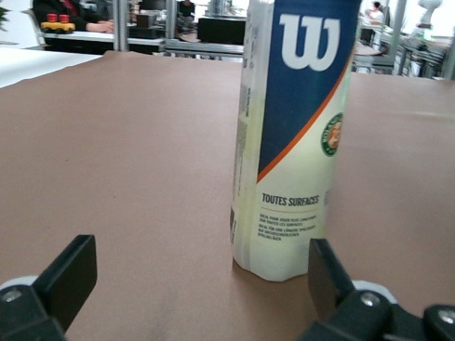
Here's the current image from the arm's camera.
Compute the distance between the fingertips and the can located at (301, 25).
137mm
